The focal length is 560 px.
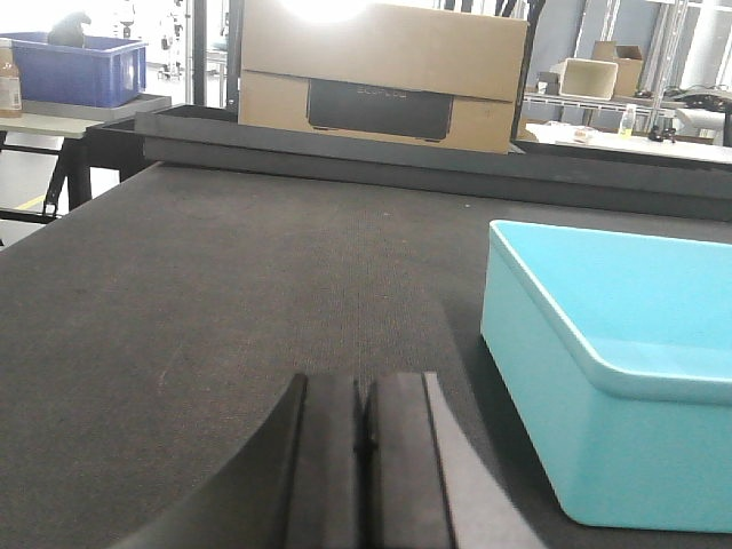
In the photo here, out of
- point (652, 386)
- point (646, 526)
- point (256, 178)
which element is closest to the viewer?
point (652, 386)

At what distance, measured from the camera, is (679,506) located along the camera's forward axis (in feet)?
0.959

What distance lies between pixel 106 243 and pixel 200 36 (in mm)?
1146

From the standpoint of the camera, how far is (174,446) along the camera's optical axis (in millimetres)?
326

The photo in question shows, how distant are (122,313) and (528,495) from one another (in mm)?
332

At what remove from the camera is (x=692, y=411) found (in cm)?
26.9

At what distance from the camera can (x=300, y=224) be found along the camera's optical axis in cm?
72.5

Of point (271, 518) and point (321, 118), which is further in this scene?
point (321, 118)

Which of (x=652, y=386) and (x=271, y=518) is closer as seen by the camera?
(x=271, y=518)

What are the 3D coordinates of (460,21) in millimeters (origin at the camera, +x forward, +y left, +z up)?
(909, -172, 367)

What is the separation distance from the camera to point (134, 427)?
338 millimetres

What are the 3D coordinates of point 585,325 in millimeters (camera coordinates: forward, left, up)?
(500, -204, -66)

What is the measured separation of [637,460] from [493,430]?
100 mm

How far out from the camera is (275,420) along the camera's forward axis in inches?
3.62

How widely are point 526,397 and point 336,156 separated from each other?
0.635m

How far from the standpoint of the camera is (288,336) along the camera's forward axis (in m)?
0.452

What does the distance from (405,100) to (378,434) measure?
2.938 ft

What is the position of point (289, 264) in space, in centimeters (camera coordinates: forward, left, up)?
(59.4, 6.6, -1.5)

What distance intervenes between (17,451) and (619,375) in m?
0.314

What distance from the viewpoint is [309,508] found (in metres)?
0.073

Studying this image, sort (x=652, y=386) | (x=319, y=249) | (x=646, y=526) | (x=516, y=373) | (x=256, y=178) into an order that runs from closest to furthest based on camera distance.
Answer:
(x=652, y=386) < (x=646, y=526) < (x=516, y=373) < (x=319, y=249) < (x=256, y=178)

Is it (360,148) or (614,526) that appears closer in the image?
(614,526)

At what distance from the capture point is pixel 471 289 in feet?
1.897
